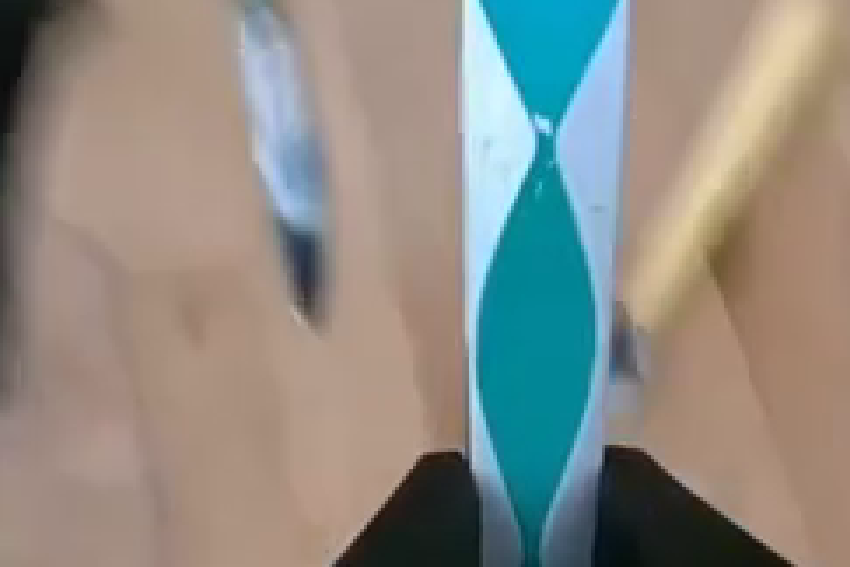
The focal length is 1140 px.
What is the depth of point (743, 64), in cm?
35.6
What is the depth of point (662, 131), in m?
0.357
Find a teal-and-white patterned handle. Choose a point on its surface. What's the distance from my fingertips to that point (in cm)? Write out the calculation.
Where the fingertips would meet: at (527, 524), depth ≈ 11.0 cm
Teal-and-white patterned handle: at (543, 211), depth ≈ 8.9 cm
Ahead = object depth − fingertip depth = 8.9 − 11.0 = -2.1 cm
Right of the fingertips ≈ -0.1 cm
Down from the fingertips ≈ -2.8 cm
Total distance = √(ahead² + right² + down²) = √((-2.1)² + (-0.1)² + (-2.8)²) = 3.5 cm
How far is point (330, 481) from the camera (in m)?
0.354
